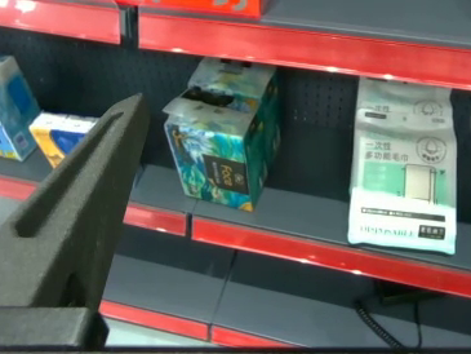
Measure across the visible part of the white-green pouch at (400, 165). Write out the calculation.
Actual size ~ 16.4 cm
Edge pixels: (353, 163), (455, 169)
Size in the image = sqrt((455 - 353)**2 + (169 - 163)**2) = 102 px
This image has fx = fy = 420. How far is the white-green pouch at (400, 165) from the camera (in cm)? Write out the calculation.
Distance = focal length * actual size / size in the image = 420 * 16.4 / 102 = 67.5 cm
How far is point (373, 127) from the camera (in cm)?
71.2
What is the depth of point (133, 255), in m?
0.985
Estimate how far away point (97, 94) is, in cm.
91.3
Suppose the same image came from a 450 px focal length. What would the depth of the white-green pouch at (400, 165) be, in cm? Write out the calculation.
Distance = focal length * actual size / size in the image = 450 * 16.4 / 102 = 72.4 cm
